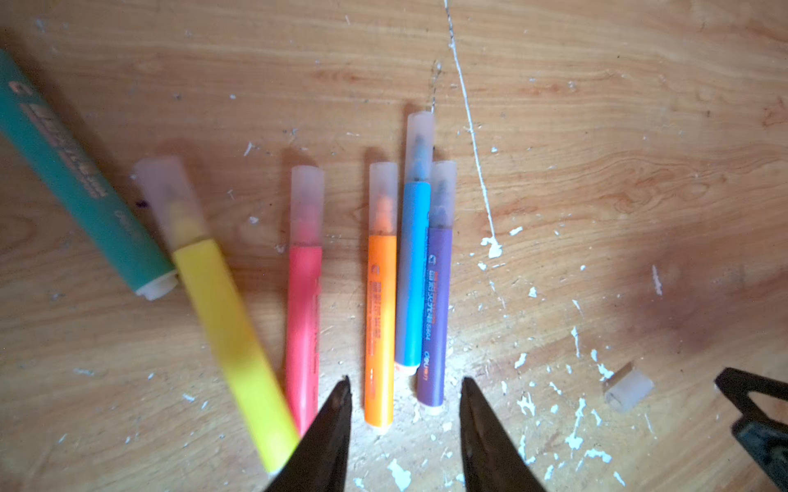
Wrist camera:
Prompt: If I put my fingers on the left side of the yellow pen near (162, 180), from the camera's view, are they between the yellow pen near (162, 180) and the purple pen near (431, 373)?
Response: no

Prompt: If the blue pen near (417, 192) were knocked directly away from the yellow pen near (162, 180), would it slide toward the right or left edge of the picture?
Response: right

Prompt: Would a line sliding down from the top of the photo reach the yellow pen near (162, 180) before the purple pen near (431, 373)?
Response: yes

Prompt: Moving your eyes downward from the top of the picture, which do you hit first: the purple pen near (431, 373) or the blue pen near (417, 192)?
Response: the blue pen

